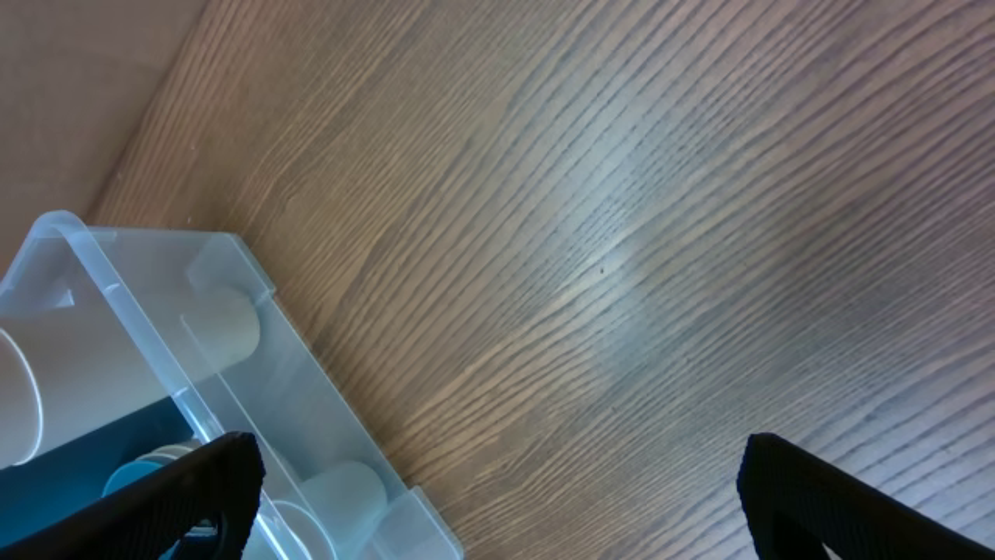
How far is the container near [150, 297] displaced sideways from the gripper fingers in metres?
Left: 0.223 metres
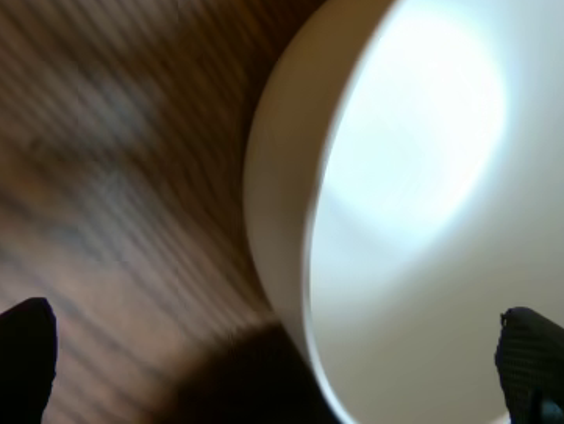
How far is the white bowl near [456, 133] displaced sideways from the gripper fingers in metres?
Right: 0.080 metres
